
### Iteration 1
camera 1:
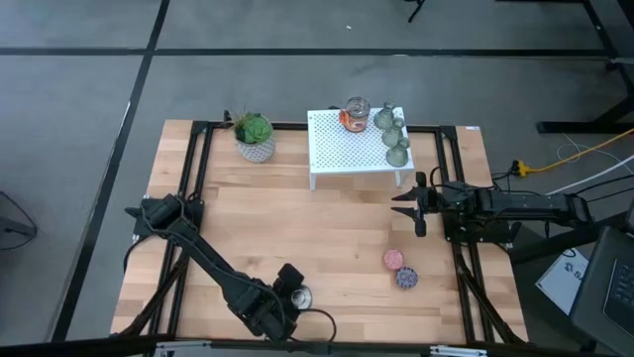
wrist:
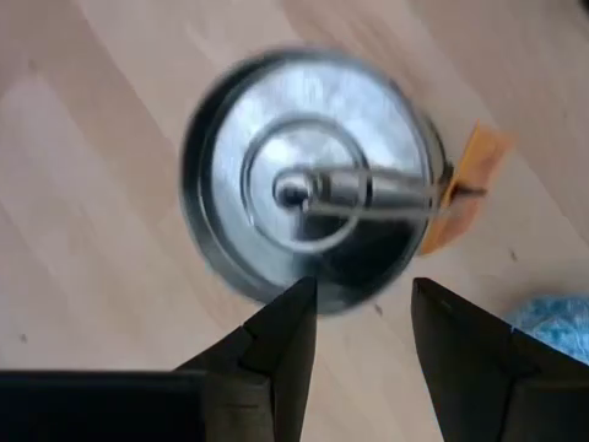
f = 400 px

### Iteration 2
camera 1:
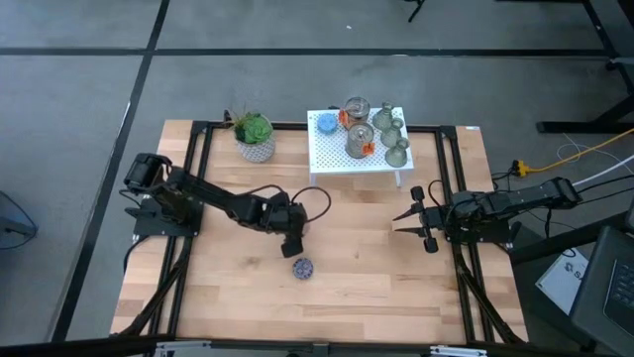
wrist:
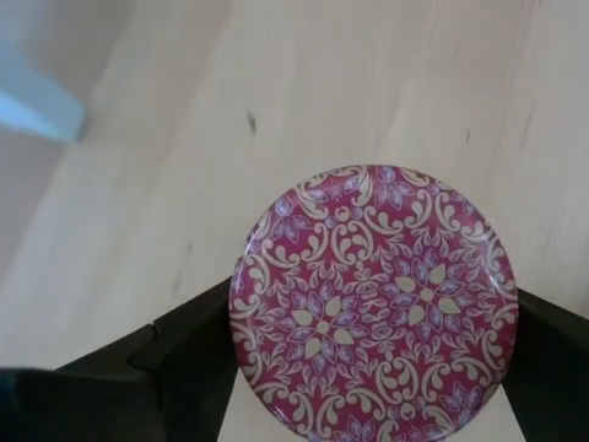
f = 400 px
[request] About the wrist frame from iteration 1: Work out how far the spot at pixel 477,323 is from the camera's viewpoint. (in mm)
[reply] Around 74 millimeters
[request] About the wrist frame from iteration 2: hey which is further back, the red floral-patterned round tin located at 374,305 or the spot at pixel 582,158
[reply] The spot at pixel 582,158

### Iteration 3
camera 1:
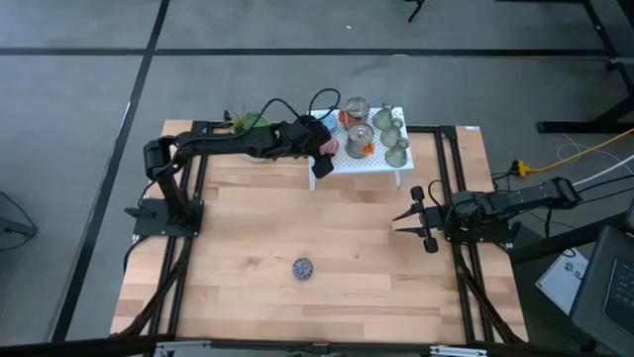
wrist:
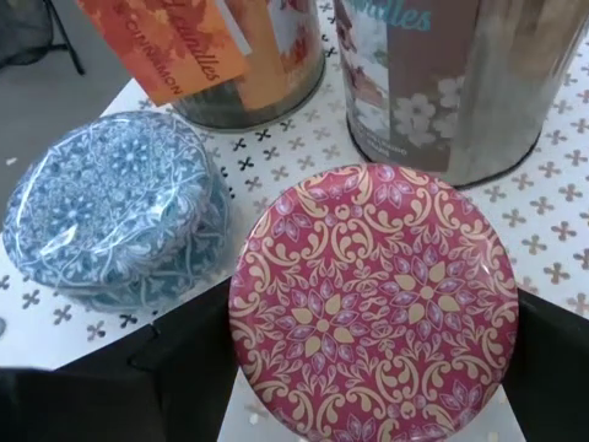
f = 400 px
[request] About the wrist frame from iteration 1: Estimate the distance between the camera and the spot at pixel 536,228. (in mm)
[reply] Around 170 millimeters
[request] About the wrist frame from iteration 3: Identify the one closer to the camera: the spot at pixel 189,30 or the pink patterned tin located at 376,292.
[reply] The pink patterned tin located at 376,292
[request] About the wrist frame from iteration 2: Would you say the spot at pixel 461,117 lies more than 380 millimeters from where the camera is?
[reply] No
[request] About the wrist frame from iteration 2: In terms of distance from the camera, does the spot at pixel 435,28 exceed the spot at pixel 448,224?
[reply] Yes
